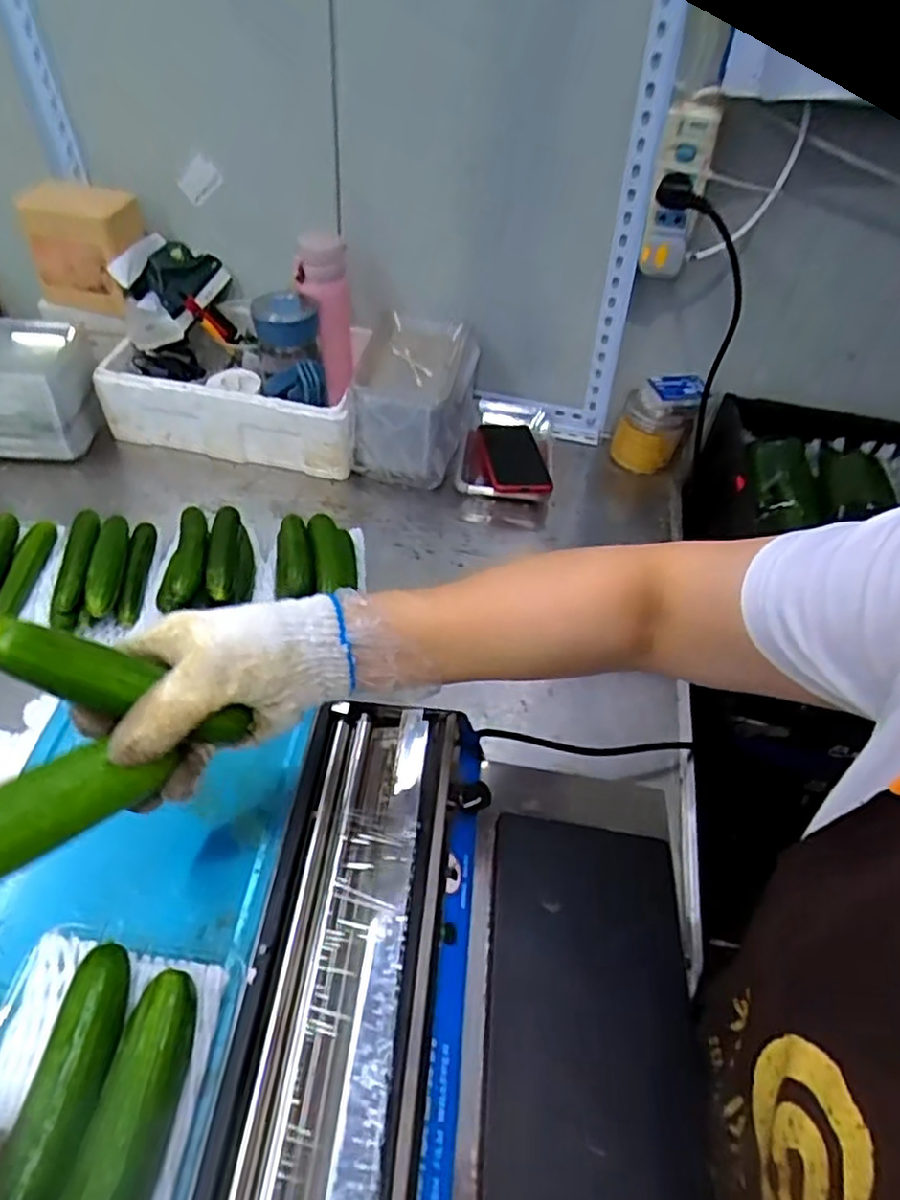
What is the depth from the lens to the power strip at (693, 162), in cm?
75.1
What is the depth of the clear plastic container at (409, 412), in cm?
94.2
